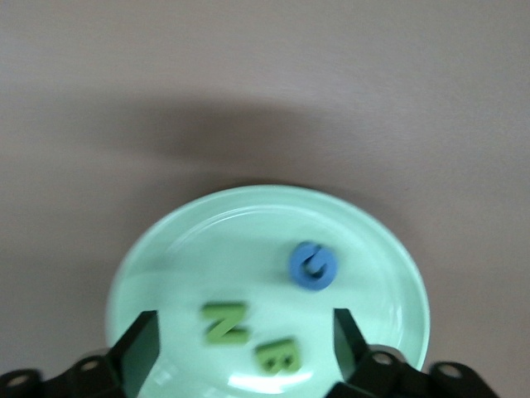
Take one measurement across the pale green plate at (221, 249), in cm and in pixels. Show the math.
Actual size ≈ 18.8 cm
Edges: (111, 291), (425, 291)
Size in the image = 425 − 111 = 314 px
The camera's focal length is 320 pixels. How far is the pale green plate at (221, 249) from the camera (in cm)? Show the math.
Distance from the camera = focal length × actual size / size in the image = 320 × 18.8 / 314 = 19.2 cm
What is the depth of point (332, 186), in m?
0.20
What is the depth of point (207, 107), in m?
0.19
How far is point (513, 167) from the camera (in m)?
0.19
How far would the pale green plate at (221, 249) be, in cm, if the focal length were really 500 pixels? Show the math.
Distance from the camera = focal length × actual size / size in the image = 500 × 18.8 / 314 = 29.9 cm
